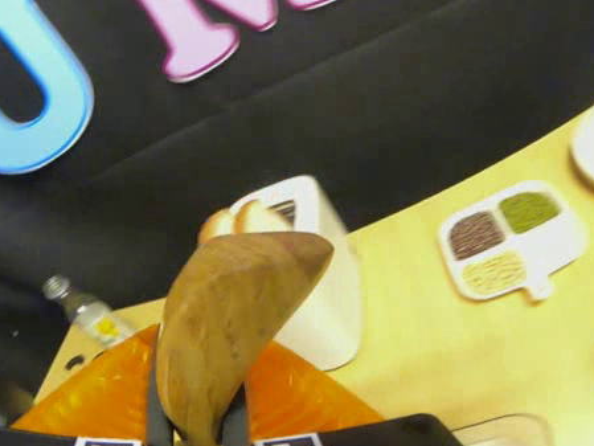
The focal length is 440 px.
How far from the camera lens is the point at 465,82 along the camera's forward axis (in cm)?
63.9

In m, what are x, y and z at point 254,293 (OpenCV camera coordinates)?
(-0.010, 0.021, 0.109)

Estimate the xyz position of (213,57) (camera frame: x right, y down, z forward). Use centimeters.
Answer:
(-10.7, -25.3, 52.6)

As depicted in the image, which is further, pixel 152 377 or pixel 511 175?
pixel 511 175

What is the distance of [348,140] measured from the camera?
649mm

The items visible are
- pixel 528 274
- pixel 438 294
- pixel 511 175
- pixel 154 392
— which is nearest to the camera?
pixel 154 392

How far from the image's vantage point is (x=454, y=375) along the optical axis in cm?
40.8

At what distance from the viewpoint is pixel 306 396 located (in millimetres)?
106

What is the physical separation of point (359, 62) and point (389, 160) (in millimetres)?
191

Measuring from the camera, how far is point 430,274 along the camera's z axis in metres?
0.533

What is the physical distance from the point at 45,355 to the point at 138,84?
75.5 centimetres

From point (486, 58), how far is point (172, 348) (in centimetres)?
71.8

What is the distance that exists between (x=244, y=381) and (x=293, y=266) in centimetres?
3.9

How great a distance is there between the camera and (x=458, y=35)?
59.0 centimetres

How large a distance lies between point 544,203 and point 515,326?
18.8cm

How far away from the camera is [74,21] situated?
1.508 feet

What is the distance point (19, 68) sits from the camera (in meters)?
0.488

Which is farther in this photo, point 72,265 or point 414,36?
point 72,265

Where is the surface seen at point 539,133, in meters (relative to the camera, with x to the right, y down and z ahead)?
(0.498, -0.164, 0.736)

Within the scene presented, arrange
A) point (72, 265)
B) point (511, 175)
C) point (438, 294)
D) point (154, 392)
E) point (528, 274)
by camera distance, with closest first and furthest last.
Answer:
point (154, 392), point (528, 274), point (438, 294), point (511, 175), point (72, 265)

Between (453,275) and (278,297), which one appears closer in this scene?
(278,297)

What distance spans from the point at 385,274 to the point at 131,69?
0.478m

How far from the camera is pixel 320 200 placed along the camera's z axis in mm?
504
